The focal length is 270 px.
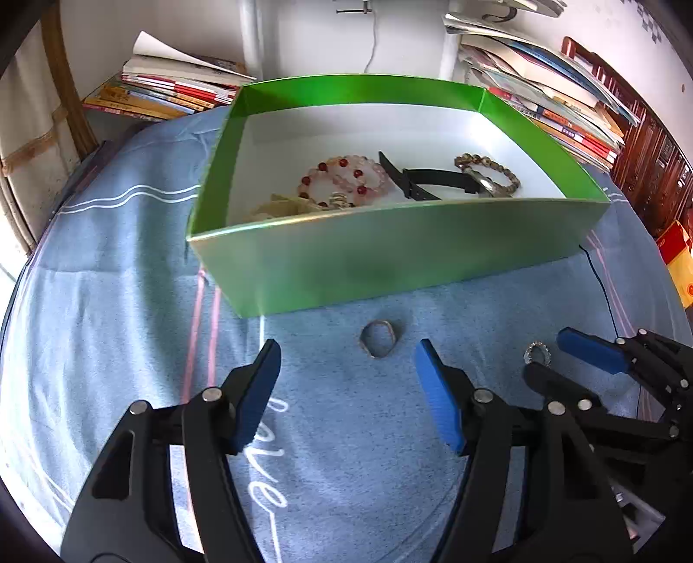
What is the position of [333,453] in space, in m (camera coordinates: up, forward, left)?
(-0.090, 0.112, 0.006)

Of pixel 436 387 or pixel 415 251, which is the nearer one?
pixel 436 387

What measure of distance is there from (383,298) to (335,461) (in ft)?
0.323

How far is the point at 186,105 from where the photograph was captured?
30.3 cm

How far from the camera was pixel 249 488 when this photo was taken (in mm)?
97

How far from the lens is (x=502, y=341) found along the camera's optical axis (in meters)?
0.146

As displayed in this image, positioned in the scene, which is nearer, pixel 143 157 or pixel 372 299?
pixel 372 299

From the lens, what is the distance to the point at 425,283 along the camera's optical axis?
159 millimetres

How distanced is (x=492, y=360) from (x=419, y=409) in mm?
56

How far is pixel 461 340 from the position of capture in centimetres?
14.7

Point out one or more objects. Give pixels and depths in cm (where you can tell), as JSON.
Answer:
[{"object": "silver ring", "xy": [379, 342]}, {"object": "black watch", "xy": [429, 178], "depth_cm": 20.7}, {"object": "striped blue cloth", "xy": [129, 281], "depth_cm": 15.9}, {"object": "brown bead bracelet", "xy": [490, 171]}, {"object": "green box", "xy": [390, 255], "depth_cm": 12.4}]

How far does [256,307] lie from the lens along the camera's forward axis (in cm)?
14.1

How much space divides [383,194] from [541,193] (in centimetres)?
16.6

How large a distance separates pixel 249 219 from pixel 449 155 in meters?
0.227

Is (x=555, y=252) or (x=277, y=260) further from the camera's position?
(x=555, y=252)

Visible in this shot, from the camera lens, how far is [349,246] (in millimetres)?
112

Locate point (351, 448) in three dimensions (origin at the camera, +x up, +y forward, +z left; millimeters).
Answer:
(-87, 114, -3)

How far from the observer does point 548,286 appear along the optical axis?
16.9 centimetres
